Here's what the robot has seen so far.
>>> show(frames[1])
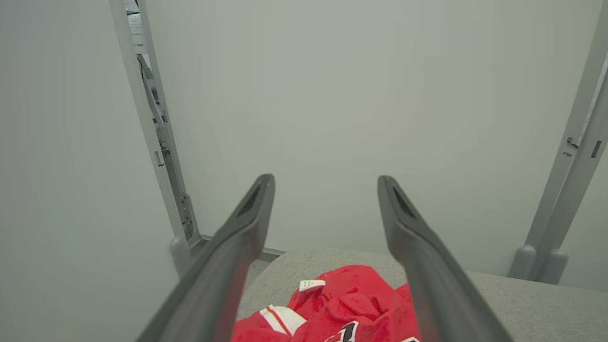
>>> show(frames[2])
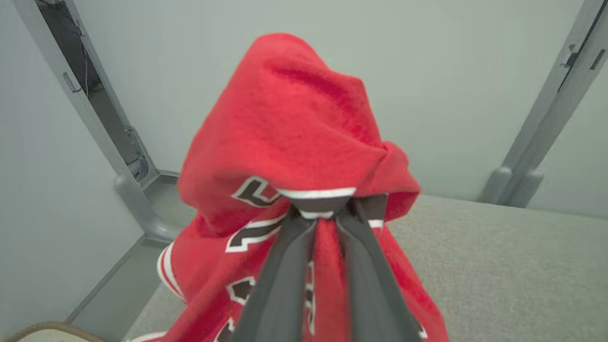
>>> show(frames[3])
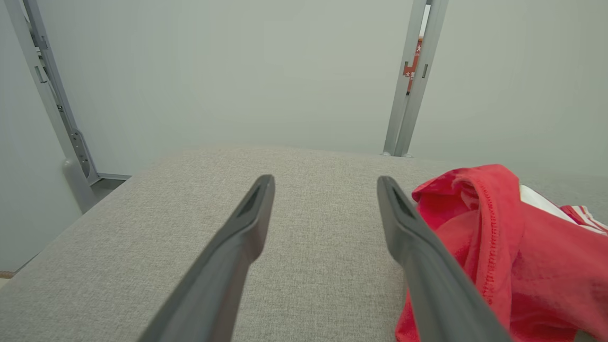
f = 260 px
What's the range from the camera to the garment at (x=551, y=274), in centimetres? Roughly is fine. 16
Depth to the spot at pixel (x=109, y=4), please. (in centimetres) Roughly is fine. 65
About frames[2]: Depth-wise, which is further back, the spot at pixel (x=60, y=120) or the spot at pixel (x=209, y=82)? spot at pixel (x=209, y=82)
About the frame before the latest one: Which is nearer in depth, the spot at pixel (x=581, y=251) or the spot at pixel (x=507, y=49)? spot at pixel (x=581, y=251)
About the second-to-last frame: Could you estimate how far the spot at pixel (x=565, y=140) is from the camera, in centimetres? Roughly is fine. 46
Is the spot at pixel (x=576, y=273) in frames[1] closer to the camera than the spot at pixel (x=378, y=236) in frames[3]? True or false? false
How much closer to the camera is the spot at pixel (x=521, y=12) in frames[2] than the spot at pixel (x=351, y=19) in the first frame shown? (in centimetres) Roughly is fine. 15
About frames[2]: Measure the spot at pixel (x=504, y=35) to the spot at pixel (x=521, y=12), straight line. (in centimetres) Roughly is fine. 4
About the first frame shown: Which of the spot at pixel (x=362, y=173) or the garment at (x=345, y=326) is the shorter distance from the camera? garment at (x=345, y=326)
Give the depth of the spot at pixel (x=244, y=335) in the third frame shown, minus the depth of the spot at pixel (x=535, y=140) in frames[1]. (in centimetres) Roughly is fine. -29
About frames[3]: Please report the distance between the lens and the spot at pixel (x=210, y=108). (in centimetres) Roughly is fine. 76
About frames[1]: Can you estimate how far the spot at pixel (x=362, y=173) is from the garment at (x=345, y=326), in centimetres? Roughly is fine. 45
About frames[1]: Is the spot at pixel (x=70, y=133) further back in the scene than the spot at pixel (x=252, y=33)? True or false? false
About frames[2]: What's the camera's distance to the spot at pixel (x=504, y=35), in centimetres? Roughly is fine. 39
